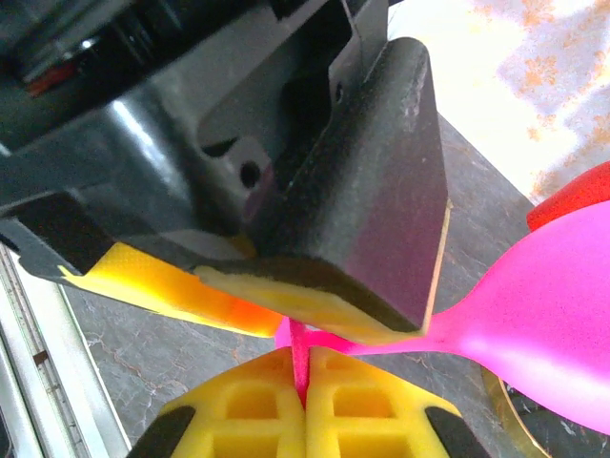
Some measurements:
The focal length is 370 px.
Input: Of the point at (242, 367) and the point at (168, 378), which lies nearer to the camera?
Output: point at (242, 367)
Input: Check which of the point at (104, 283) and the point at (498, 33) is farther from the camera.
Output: point at (498, 33)
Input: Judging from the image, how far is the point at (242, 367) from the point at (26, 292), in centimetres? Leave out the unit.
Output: 25.7
